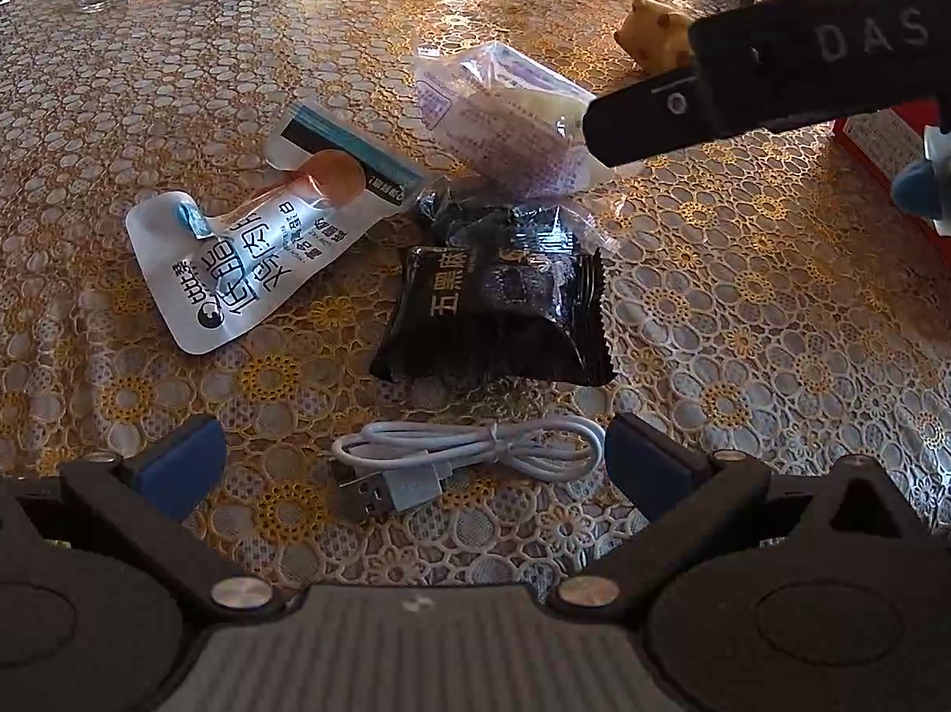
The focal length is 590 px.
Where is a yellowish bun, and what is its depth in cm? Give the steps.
Pixel: (502, 120)
Endpoints: (415, 65), (612, 178)
Apparent size = √((612 - 415)² + (178 - 65)²) = 227 px
True size ≈ 8.6 cm
Depth = focal length × true size / apparent size = 590 × 8.6 / 227 = 22.4 cm
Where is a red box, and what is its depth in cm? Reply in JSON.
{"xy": [896, 155], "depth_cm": 27.2}
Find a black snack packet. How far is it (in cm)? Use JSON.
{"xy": [494, 317], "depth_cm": 16.6}
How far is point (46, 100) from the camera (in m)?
0.31
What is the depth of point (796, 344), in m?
0.20
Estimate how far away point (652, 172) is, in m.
0.27
